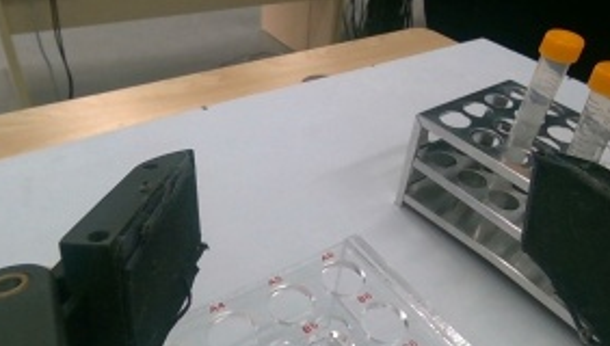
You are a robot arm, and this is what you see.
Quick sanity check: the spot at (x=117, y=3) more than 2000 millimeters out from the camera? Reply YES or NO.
NO.
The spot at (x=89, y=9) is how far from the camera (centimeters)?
The spot at (x=89, y=9) appears at a camera distance of 139.2 centimeters.
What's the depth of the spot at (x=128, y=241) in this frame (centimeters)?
From the lens, the spot at (x=128, y=241) is about 6.8 centimeters away.
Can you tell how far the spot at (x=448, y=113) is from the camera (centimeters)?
The z-distance from the camera to the spot at (x=448, y=113) is 29.3 centimeters.
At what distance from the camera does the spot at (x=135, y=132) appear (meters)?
In this image, the depth of the spot at (x=135, y=132) is roughly 0.374 meters.
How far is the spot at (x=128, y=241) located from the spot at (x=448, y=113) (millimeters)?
The spot at (x=448, y=113) lies at a distance from the spot at (x=128, y=241) of about 257 millimeters.
